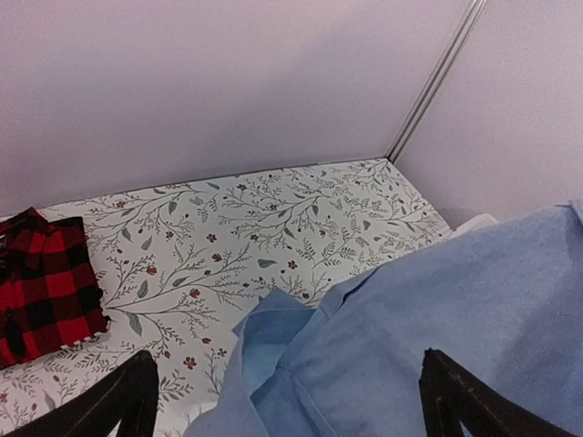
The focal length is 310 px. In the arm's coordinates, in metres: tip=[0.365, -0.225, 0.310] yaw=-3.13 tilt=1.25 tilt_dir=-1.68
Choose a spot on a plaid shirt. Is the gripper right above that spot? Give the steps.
Plaid shirt: pixel (51, 293)
Spot straight below the gripper: (207, 430)
Gap right in the image ≈ -0.230 m
Gap up in the image ≈ 0.118 m
Image right, in the arm's axes = (cos(yaw), sin(yaw)) = (cos(-3.13), sin(-3.13)) = (-1.000, -0.012)
Image up, in the arm's axes = (-sin(yaw), cos(yaw)) = (0.012, -1.000)
Move = gap right × image right + gap up × image up = -0.230 × (-1.000, -0.012) + 0.118 × (0.012, -1.000) = (0.231, -0.115) m
New position = tip + move = (0.365, -0.225) + (0.231, -0.115) = (0.596, -0.340) m
Distance to move = √(0.231² + (-0.115)²) = 0.258 m
Lined up (within 0.02 m)? 0.258 ≥ 0.02, so no
